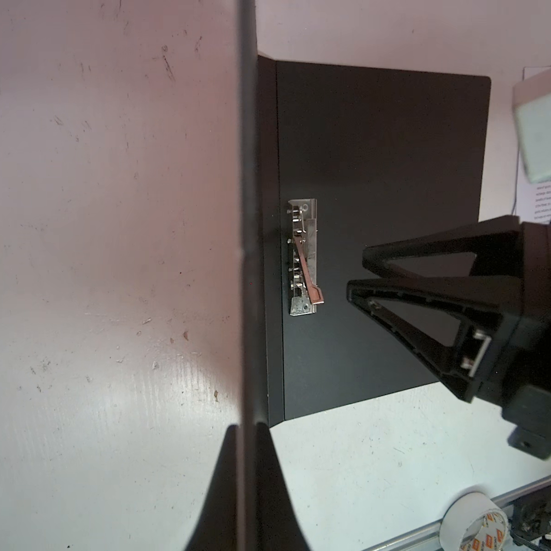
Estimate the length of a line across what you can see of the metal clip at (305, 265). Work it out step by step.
True size: about 9.9 cm
Edges: (304, 199), (306, 313)
Size in pixels = sqrt((306 - 304)^2 + (313 - 199)^2) = 114 px
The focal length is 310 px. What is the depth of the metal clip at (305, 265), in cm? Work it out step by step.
Distance from the camera = focal length * true size / size in pixels = 310 * 9.9 / 114 = 26.9 cm
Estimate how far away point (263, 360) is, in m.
0.29
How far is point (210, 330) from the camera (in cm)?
27.1
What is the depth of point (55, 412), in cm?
24.7
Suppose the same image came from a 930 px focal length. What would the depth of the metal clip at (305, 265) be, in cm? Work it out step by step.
Distance from the camera = focal length * true size / size in pixels = 930 * 9.9 / 114 = 80.8 cm
